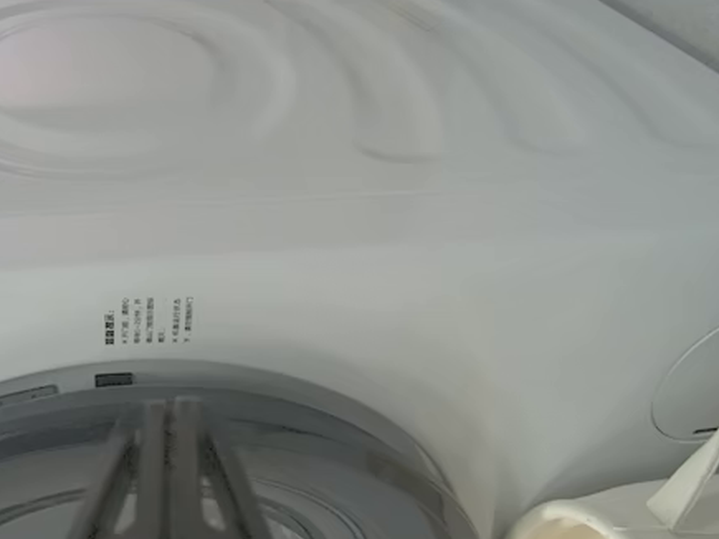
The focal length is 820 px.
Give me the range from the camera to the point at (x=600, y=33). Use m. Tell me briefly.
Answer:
From the viewpoint of this photo, the point at (x=600, y=33) is 0.741 m away.
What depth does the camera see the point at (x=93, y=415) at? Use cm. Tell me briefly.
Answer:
The point at (x=93, y=415) is at a depth of 39.3 cm.
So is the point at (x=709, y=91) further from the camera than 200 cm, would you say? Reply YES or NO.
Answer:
NO
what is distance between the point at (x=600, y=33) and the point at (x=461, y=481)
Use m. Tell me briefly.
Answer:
The point at (x=461, y=481) lies at a distance from the point at (x=600, y=33) of about 0.401 m.
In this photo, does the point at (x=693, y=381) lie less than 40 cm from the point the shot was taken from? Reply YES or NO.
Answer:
NO
